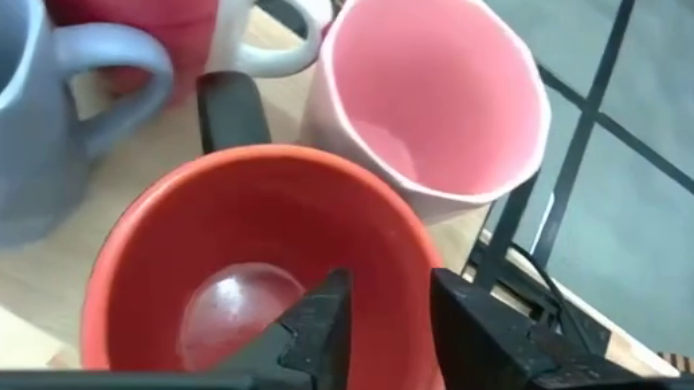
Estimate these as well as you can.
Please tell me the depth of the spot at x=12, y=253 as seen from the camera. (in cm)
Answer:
27.6 cm
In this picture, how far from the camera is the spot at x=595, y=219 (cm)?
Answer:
126.2 cm
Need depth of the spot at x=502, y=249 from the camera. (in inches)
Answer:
14.9 in
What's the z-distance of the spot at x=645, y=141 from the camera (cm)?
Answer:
142.8 cm
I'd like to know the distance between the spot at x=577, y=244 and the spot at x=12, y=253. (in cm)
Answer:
127.6 cm
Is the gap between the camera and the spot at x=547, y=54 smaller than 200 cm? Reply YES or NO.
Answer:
YES
